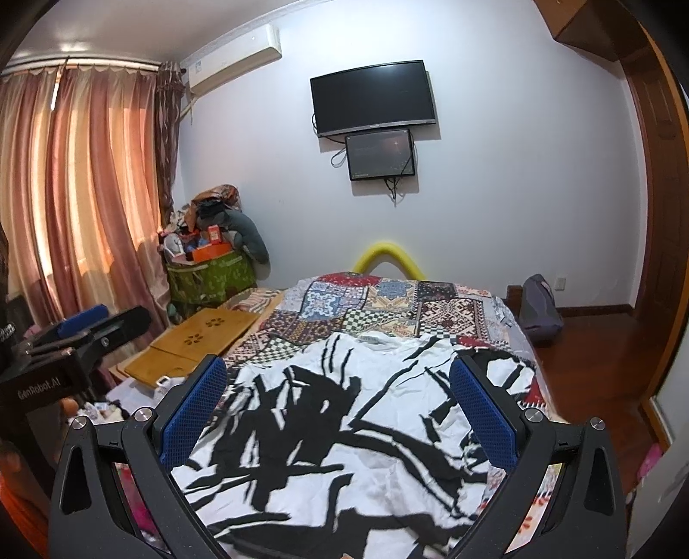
Question: From where this photo was taken, how far away is point (274, 85) in meters?
Answer: Depth: 1.44 m.

Question: How far away from the viewer does point (149, 358) sit in meters?
Answer: That's 0.74 m.

Question: what is distance between point (233, 85) and point (210, 444)
(in meters)
Answer: Roughly 2.22 m in a straight line.

Question: camera to point (253, 152) longer than camera to point (426, 310)? Answer yes or no.
Answer: yes

Question: Give me the range from the camera to point (210, 444). (in meters)
Answer: That's 0.32 m.

Question: Determine whether point (233, 85) is positioned at a distance of less than 0.78 m from the camera. Answer yes or no.
Answer: no

Question: Depth of point (392, 225) from the viewer in meters?
Answer: That's 1.58 m.

Question: Estimate how far point (392, 225) lies from point (149, 358) in the physical scene. (in meters)
Answer: Just about 1.45 m.

